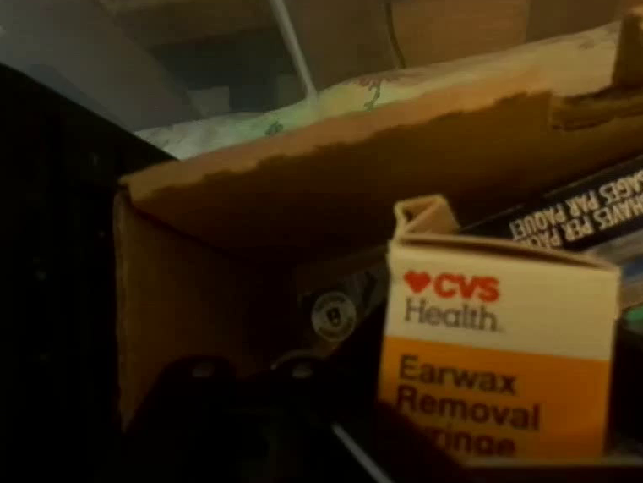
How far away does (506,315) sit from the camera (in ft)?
0.34

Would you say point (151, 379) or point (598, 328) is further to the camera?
point (151, 379)

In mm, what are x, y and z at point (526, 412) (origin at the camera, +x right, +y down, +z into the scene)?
(34, 29, 101)

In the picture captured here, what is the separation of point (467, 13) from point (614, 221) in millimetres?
119

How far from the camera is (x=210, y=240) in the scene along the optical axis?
16.4cm

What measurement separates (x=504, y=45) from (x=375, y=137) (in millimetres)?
146

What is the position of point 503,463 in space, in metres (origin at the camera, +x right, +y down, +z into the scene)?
(0.029, 0.035, 0.097)

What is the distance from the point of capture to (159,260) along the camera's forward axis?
151 millimetres

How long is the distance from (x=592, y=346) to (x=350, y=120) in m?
0.06

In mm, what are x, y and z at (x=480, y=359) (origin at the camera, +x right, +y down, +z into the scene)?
(27, 20, 104)

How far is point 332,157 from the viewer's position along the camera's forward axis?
12.6 cm

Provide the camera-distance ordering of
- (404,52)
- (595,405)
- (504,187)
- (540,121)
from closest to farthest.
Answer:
1. (595,405)
2. (540,121)
3. (504,187)
4. (404,52)

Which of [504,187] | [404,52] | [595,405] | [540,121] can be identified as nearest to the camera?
[595,405]

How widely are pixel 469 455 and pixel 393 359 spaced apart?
0.066 ft

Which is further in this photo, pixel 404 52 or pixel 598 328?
pixel 404 52

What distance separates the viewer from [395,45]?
0.781ft

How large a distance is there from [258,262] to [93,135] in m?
0.06

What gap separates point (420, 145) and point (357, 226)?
1.83 inches

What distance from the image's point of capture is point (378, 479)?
8.5 centimetres

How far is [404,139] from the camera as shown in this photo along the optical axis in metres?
0.12

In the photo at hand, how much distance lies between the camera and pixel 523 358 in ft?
0.34

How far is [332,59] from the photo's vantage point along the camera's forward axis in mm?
243

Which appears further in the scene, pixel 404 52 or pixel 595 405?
pixel 404 52
